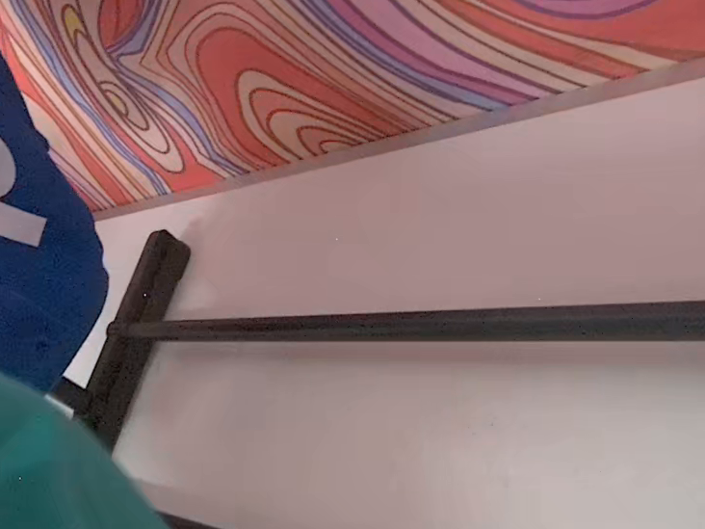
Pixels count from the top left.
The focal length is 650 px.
Query: Distance of point 360,390 from camera < 69 cm? True or false?
Result: true
Query: How far from the camera would you say point 628,506 is (centimeters)? Round it.
Result: 37 cm
Query: distance from camera to point 466,20 (centimeters)? Round it.
Result: 54 cm
